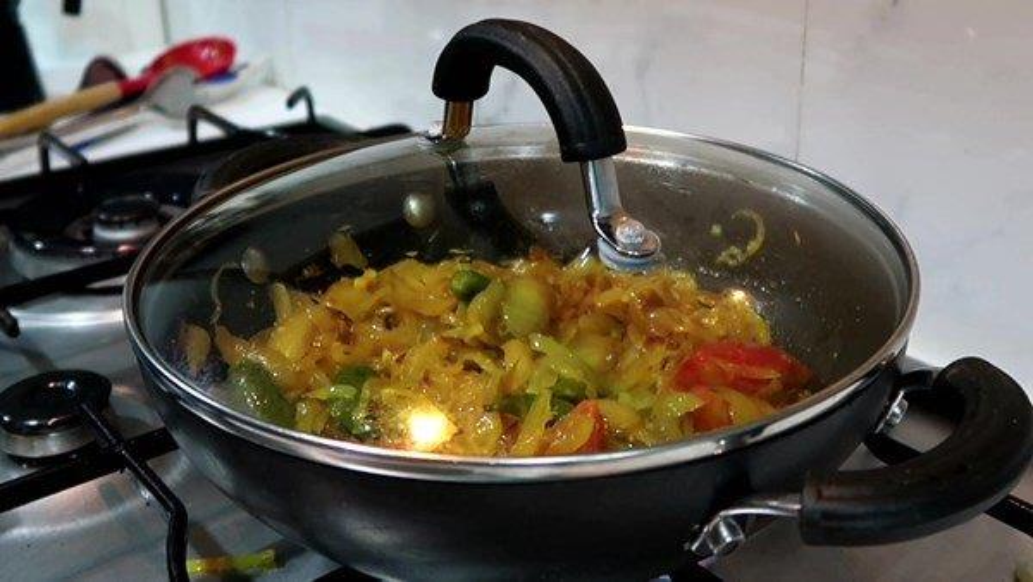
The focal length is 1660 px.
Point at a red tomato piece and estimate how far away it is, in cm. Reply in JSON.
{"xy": [741, 367], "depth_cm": 53.4}
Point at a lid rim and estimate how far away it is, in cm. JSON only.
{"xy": [543, 462], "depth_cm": 44.0}
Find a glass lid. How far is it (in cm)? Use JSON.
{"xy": [525, 283], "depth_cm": 57.6}
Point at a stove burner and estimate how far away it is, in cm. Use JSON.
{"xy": [126, 219], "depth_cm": 76.1}
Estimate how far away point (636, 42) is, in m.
0.73
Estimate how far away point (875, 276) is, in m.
0.55
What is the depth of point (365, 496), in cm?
45.6
